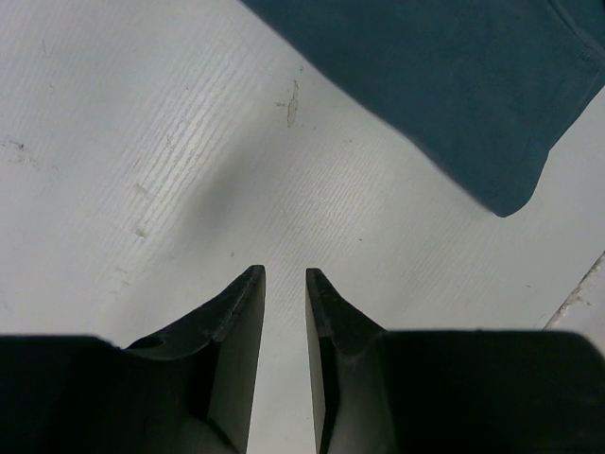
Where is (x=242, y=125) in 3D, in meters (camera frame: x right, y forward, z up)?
(-0.036, 0.239, 0.070)

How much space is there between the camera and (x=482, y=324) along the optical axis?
31.0 cm

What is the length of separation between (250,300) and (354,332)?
47 millimetres

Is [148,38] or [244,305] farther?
[148,38]

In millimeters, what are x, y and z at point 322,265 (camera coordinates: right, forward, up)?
(18, 274, -24)

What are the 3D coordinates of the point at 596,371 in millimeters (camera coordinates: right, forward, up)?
(27, 33, -12)

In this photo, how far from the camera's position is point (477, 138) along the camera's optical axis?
265 mm

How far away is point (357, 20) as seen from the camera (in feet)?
0.758

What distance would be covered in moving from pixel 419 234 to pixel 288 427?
7.54 inches

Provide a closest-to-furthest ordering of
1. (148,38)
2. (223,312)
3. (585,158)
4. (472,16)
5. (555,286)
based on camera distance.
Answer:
(223,312) < (148,38) < (472,16) < (585,158) < (555,286)

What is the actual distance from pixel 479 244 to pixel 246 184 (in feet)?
0.614

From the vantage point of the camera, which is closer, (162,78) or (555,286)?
(162,78)

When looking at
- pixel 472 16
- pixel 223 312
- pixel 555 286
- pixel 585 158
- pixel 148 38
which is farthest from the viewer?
pixel 555 286

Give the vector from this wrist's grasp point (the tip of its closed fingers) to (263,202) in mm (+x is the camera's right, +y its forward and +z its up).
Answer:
(-19, 105, 37)

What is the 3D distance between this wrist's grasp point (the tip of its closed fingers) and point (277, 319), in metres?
0.139

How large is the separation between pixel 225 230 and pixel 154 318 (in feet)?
0.271

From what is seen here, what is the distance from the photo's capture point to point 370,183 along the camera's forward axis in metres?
0.263

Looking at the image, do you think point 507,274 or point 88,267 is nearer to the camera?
point 88,267

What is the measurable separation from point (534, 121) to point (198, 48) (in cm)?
24.1

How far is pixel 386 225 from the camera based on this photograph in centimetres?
27.3

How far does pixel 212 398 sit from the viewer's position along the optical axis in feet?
0.227

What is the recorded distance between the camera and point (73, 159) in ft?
0.749

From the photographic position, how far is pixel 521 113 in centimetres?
26.5

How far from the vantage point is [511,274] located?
0.990 ft

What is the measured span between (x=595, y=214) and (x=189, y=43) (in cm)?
33.4

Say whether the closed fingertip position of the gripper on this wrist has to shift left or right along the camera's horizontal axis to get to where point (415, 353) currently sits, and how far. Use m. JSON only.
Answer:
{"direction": "right", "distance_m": 0.016}

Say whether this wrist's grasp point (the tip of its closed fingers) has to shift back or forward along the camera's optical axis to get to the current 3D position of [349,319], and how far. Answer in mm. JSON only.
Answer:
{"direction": "back", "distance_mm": 58}
